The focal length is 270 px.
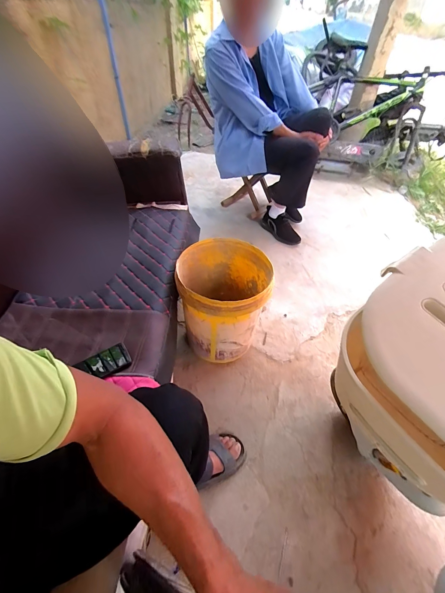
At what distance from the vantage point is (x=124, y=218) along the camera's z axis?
1.324 m

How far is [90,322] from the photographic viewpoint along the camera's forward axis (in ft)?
2.454

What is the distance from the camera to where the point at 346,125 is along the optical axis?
1935 millimetres

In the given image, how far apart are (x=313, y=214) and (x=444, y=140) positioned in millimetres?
1212

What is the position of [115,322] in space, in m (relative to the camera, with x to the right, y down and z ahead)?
(-0.290, 0.072, 0.743)

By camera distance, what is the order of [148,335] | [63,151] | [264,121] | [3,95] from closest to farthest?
1. [148,335]
2. [3,95]
3. [63,151]
4. [264,121]

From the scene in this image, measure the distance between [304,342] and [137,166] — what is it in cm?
98.2

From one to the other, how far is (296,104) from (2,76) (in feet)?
3.979

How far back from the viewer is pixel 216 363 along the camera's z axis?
101.8 centimetres

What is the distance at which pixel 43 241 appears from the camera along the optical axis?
54.71 inches

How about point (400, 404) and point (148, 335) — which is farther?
point (148, 335)

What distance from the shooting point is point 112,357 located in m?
0.663

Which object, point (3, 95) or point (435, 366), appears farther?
point (3, 95)

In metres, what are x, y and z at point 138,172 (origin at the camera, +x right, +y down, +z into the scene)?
(-0.348, -0.513, 1.128)

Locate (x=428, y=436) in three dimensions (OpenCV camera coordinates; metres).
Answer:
(0.302, 0.205, 0.400)

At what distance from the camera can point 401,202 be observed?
6.090 feet

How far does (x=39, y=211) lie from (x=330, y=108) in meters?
2.123

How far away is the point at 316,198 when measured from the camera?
77.00 inches

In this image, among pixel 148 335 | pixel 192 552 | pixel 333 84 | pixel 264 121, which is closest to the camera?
pixel 192 552

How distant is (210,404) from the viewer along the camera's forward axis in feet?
3.076

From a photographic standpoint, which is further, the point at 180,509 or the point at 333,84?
the point at 333,84

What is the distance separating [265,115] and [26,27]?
138.6 cm

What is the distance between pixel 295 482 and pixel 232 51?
1.737 metres
